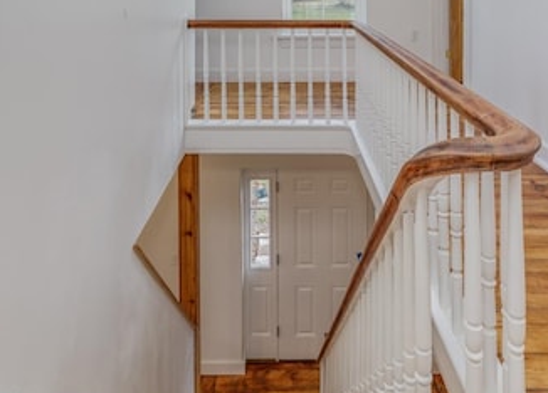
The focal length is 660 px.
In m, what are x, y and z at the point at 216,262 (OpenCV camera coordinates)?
(-0.54, 0.62, 6.26)

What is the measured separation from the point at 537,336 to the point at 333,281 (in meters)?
4.50

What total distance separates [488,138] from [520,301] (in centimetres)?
29

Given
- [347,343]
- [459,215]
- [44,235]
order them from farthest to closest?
[347,343] > [44,235] > [459,215]

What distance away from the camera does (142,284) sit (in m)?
3.49

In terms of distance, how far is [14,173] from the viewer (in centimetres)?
178

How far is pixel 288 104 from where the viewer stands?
5199 mm

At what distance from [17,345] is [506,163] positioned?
140 cm

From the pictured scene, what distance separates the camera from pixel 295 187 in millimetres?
6305

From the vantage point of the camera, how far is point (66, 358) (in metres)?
2.27

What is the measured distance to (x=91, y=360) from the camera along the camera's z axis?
2573 millimetres

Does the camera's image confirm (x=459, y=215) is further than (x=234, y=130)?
No

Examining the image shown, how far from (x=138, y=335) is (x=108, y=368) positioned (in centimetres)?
59

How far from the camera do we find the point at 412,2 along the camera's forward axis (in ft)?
20.0

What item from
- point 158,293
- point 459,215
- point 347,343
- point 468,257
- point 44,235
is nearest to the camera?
point 468,257

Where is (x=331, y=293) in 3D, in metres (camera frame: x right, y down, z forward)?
(0.57, 0.93, 6.43)

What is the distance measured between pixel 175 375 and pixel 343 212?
244 cm

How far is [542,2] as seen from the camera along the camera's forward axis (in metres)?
3.63

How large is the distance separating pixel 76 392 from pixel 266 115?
115 inches

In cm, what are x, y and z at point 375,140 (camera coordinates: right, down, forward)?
(54, -30, 347)

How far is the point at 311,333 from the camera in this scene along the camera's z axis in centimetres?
652

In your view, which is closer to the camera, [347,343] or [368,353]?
[368,353]

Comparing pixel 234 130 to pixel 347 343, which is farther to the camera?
pixel 234 130
